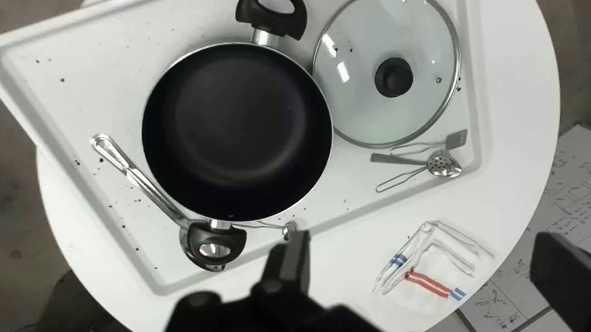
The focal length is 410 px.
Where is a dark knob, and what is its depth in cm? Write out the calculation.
Position in the image: (395, 75)
Endpoints: (374, 83), (411, 71)
Span in pixels = sqrt((411 - 374)^2 + (83 - 71)^2) = 39 px
True span ≈ 6.0 cm
Depth = focal length * true span / span in pixels = 410 * 6.0 / 39 = 63.1 cm
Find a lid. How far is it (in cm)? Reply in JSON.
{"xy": [387, 54], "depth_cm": 63.0}
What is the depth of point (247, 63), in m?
0.587
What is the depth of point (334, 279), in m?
0.819
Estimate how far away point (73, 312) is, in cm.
133.1
